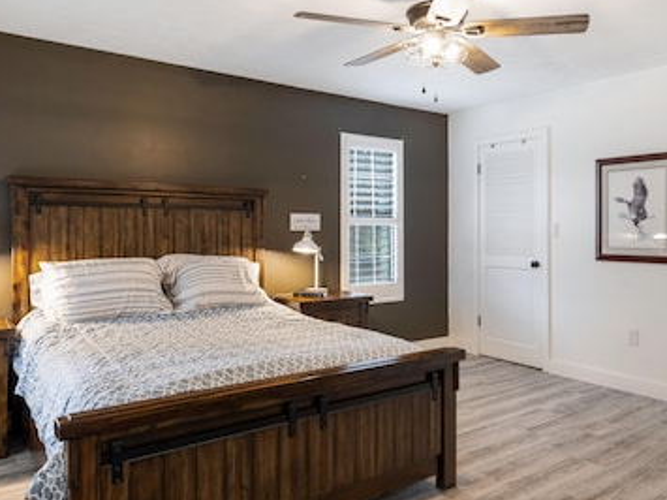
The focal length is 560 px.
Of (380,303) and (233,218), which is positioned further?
(380,303)

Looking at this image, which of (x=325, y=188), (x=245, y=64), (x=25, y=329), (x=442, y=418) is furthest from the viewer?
(x=325, y=188)

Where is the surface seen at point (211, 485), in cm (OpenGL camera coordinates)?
(-44, -85, -214)

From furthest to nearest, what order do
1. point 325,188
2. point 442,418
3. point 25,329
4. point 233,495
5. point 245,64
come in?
1. point 325,188
2. point 245,64
3. point 25,329
4. point 442,418
5. point 233,495

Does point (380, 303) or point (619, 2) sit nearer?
point (619, 2)

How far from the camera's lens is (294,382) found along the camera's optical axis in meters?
2.25

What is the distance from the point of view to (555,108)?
464 cm

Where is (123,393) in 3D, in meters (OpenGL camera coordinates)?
(-0.72, -0.49, -2.04)

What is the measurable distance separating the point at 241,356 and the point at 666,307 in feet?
10.4

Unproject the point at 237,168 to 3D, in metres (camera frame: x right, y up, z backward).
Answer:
(-0.74, 0.65, -4.44)

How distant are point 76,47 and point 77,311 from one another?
1.78 m

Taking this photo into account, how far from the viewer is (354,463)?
2.48 meters

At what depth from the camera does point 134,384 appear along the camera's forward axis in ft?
6.93

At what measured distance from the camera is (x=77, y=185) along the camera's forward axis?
3.70 meters

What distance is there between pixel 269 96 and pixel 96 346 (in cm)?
260

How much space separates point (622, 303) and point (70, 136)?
4.15 metres

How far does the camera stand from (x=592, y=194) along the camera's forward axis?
439 cm

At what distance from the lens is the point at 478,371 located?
489cm

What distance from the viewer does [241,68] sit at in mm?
4178

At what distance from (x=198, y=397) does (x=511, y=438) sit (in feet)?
6.87

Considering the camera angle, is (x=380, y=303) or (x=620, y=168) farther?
(x=380, y=303)

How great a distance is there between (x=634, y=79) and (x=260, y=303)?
3238 millimetres

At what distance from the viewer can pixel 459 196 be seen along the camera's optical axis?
562cm
